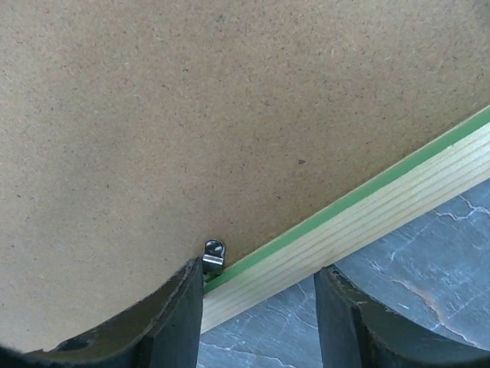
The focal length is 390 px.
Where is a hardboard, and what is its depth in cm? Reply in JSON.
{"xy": [113, 130], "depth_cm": 13.0}
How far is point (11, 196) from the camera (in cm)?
14.8
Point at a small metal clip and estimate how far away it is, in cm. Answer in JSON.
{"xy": [214, 254], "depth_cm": 15.1}
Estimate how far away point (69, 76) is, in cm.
12.1
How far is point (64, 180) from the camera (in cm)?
14.2
